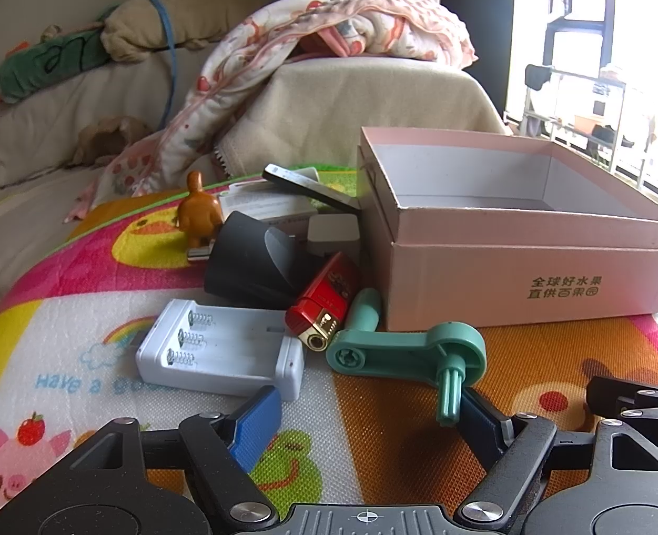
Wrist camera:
I'd like to know the distance between the surface at column 88, row 303 and the surface at column 310, row 102. 0.318 meters
From this vantage point, how far off is the surface at column 140, row 236? 0.305 meters
Range to the surface at column 447, row 151? 0.344 meters
In the actual world, the surface at column 475, row 211 is how far from the surface at column 203, row 239? 0.189 meters
Which one is more distant from the lens: the surface at column 203, row 239 or the surface at column 310, row 102? the surface at column 310, row 102
